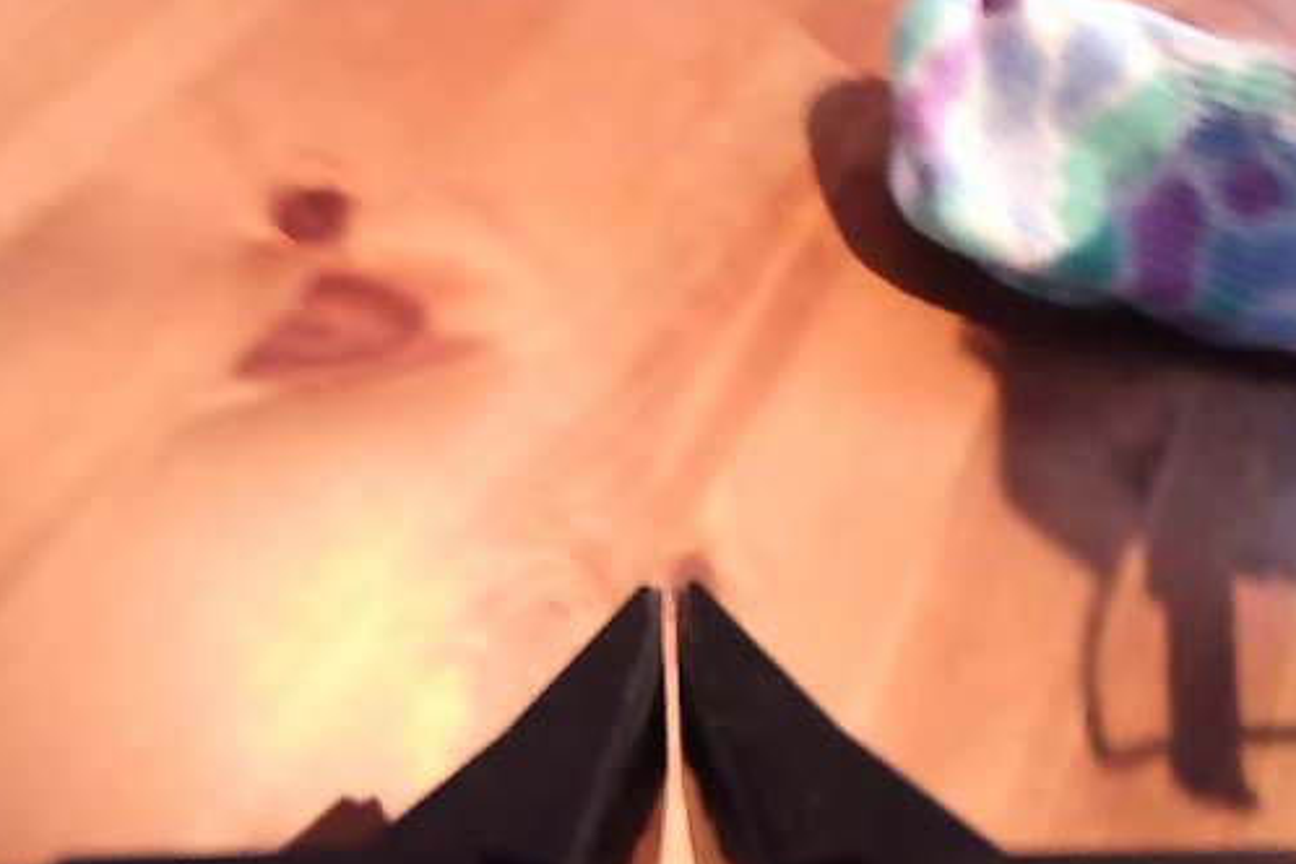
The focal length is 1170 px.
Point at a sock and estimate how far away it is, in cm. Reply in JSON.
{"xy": [1245, 193], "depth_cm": 28.9}
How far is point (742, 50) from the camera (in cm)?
30.9
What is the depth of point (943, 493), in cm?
27.5
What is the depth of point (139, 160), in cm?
24.0
